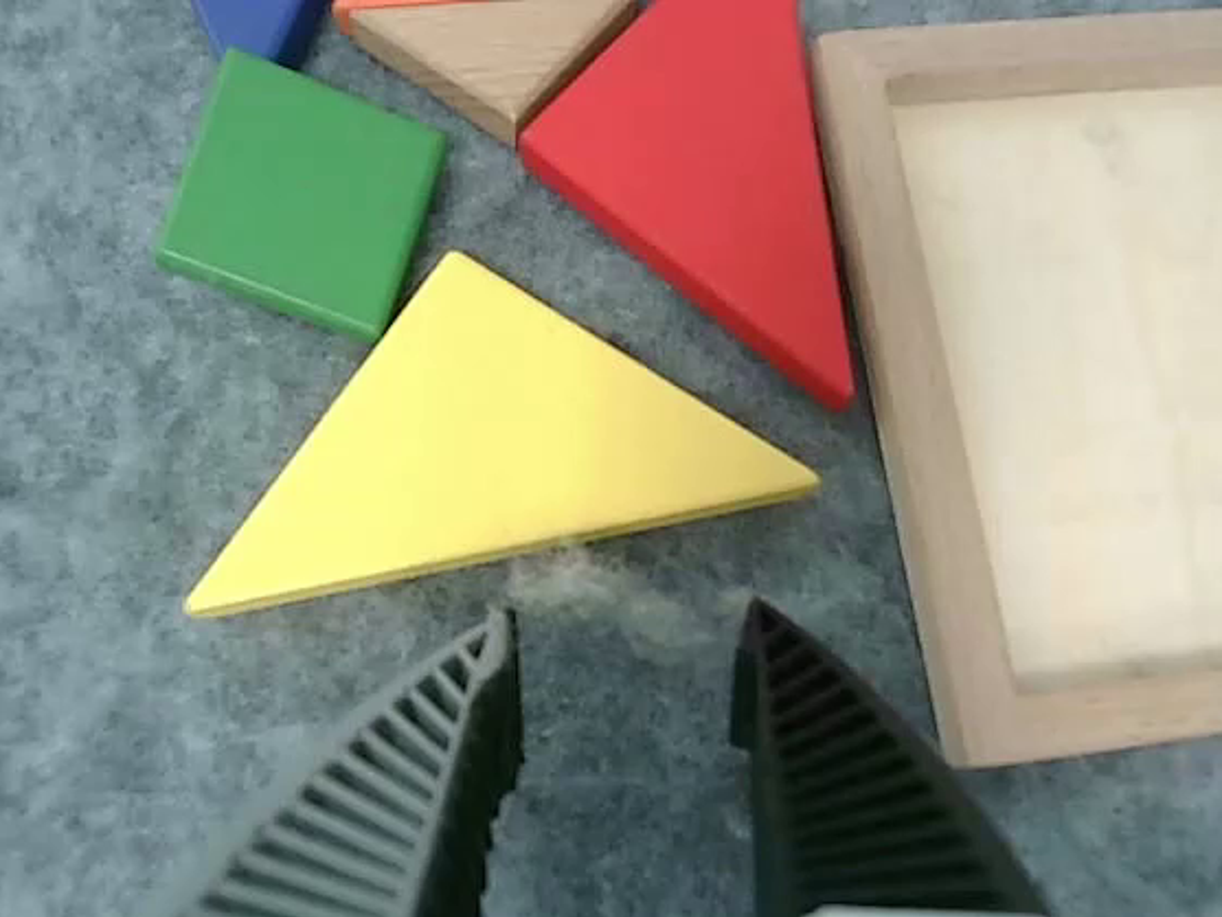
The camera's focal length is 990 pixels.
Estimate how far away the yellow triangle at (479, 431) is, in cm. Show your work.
Actual size ≈ 4.7 cm
Edge pixels: (444, 258), (504, 555)
Apparent size = √((504 - 444)² + (555 - 258)²) = 303 px
Depth = focal length × actual size / apparent size = 990 × 4.7 / 303 = 15.4 cm
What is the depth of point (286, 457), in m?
0.15
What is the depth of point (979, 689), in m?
0.15
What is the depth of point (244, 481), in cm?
15.4
